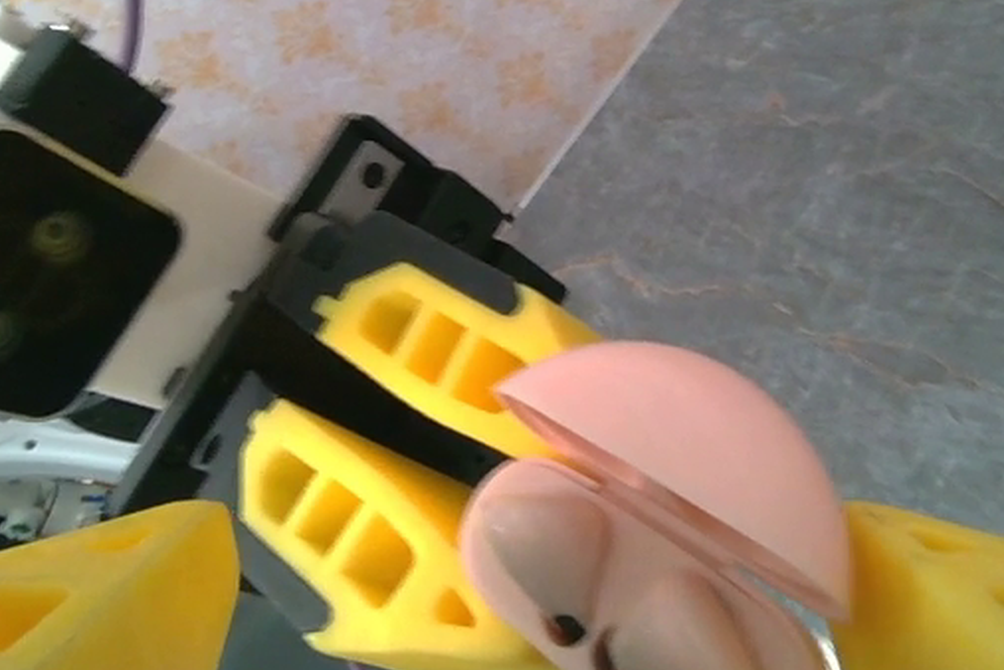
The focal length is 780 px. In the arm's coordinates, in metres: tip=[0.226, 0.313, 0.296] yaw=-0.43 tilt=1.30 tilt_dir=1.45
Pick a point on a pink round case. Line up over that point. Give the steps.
Pink round case: pixel (624, 550)
Spot straight below the gripper: (527, 536)
Gap right in the picture ~ 0.010 m
Gap up in the picture ~ -0.003 m
Picture right, in the arm's axes = (cos(yaw), sin(yaw)) = (cos(-0.43), sin(-0.43)) = (0.909, -0.417)
Picture up, in the arm's axes = (-sin(yaw), cos(yaw)) = (0.417, 0.909)
Move = gap right * picture right + gap up * picture up = 0.010 * (0.909, -0.417) + (-0.003) * (0.417, 0.909) = (0.008, -0.007) m
New position = tip + move = (0.226, 0.313) + (0.008, -0.007) = (0.234, 0.306) m
Length of the move = sqrt(0.008**2 + (-0.007)**2) = 0.011 m
Lined up already (within 0.02 m)? 0.011 < 0.02, so yes
